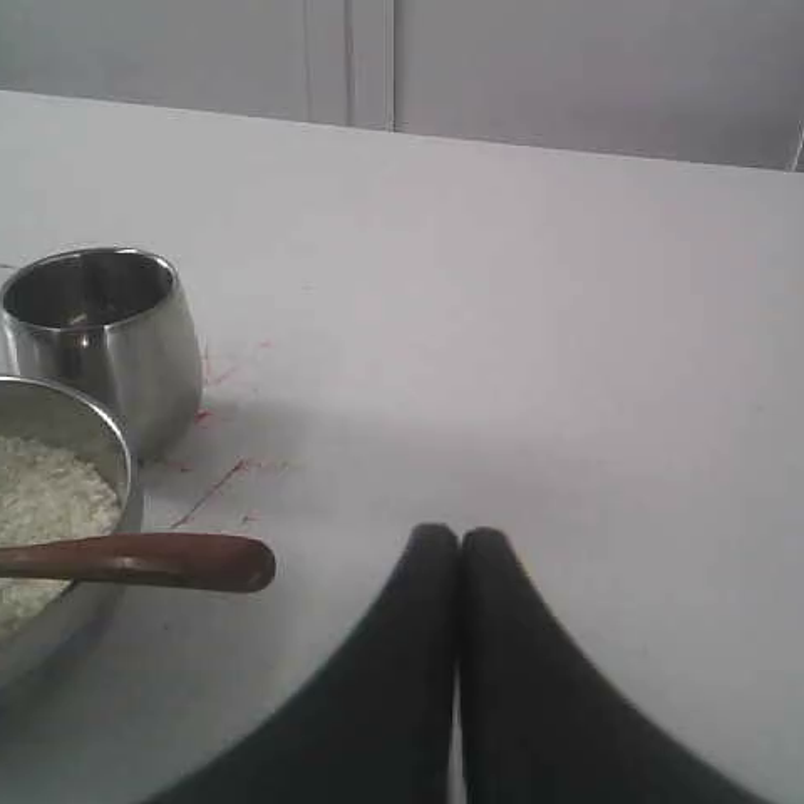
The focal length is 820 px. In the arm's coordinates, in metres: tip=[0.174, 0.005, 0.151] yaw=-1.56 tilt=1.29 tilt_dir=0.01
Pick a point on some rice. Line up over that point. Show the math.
Rice: at (2, 505)
Going straight down, the gripper lands: below the image
Error right in the image ≈ -0.159 m
Error up in the image ≈ 0.131 m
Image right, in the arm's axes = (cos(yaw), sin(yaw)) = (cos(-1.56), sin(-1.56)) = (0.011, -1.000)
Image up, in the arm's axes = (-sin(yaw), cos(yaw)) = (1.000, 0.011)
Move = error right · image right + error up · image up = -0.159 · (0.011, -1.000) + 0.131 · (1.000, 0.011) = (0.129, 0.160) m
Goal = tip + move = (0.174, 0.005) + (0.129, 0.160) = (0.303, 0.165) m
Distance to move = √(0.129² + 0.160²) = 0.206 m
Lined up to begin with (within 0.02 m)? 0.206 ≥ 0.02, so no
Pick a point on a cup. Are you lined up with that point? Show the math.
Cup: at (103, 335)
Going straight down, the gripper lands: below the image
Error right in the image ≈ -0.140 m
Error up in the image ≈ 0.198 m
Image right, in the arm's axes = (cos(yaw), sin(yaw)) = (cos(-1.56), sin(-1.56)) = (0.011, -1.000)
Image up, in the arm's axes = (-sin(yaw), cos(yaw)) = (1.000, 0.011)
Move = error right · image right + error up · image up = -0.140 · (0.011, -1.000) + 0.198 · (1.000, 0.011) = (0.196, 0.142) m
Goal = tip + move = (0.174, 0.005) + (0.196, 0.142) = (0.370, 0.147) m
Distance to move = √(0.196² + 0.142²) = 0.242 m
Lined up (within 0.02 m)? 0.242 ≥ 0.02, so no
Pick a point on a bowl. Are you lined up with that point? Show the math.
Bowl: at (86, 427)
Going straight down, the gripper lands: below the image
Error right in the image ≈ -0.132 m
Error up in the image ≈ 0.151 m
Image right, in the arm's axes = (cos(yaw), sin(yaw)) = (cos(-1.56), sin(-1.56)) = (0.011, -1.000)
Image up, in the arm's axes = (-sin(yaw), cos(yaw)) = (1.000, 0.011)
Move = error right · image right + error up · image up = -0.132 · (0.011, -1.000) + 0.151 · (1.000, 0.011) = (0.150, 0.134) m
Goal = tip + move = (0.174, 0.005) + (0.150, 0.134) = (0.324, 0.139) m
Distance to move = √(0.150² + 0.134²) = 0.201 m
Lined up (within 0.02 m)? 0.201 ≥ 0.02, so no
